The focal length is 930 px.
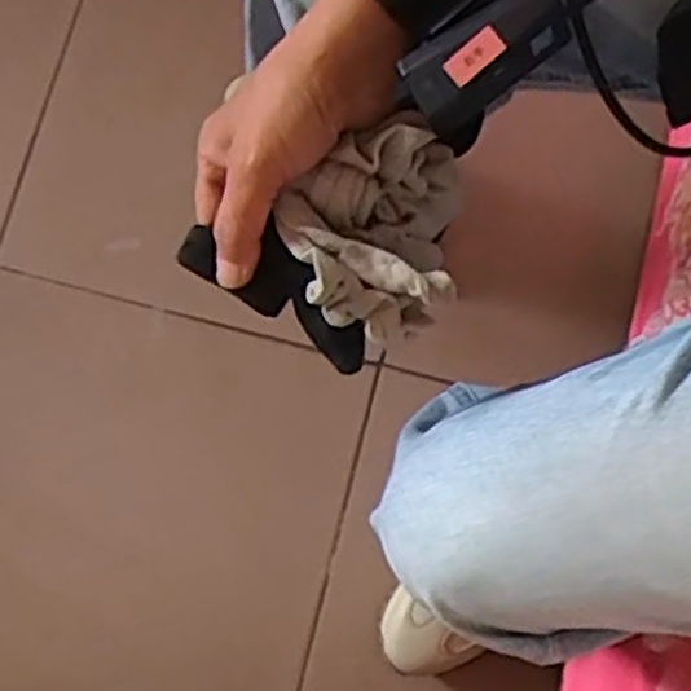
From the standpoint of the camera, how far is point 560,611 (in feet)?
1.319

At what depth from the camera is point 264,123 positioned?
400 millimetres

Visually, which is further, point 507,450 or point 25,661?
point 25,661

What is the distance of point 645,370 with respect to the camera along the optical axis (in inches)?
15.85

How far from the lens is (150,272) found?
921mm

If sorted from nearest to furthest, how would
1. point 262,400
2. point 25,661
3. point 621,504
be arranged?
1. point 621,504
2. point 25,661
3. point 262,400

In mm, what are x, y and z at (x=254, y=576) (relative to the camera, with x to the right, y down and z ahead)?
(-90, 227, 909)

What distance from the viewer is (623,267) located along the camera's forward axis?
0.968m

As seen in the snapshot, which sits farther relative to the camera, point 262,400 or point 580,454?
point 262,400

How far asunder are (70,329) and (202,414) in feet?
0.508

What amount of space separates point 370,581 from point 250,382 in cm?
23.3

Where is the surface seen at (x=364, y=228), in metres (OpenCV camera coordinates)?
(0.009, -0.054, 0.433)

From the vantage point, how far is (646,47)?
0.440 m

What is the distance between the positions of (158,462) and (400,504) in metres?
0.545

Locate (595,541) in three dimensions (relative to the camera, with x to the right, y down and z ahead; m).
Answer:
(0.100, 0.079, 0.377)

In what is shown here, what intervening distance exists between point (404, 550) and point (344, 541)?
0.455 meters

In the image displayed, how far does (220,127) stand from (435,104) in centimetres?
10.2

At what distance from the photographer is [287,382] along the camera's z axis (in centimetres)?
95.6

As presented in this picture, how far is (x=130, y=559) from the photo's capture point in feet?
2.944

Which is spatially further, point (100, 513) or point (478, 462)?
point (100, 513)

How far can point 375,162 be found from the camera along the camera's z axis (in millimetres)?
411

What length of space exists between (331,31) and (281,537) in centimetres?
62.6

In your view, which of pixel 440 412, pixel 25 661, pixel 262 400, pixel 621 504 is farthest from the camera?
pixel 262 400
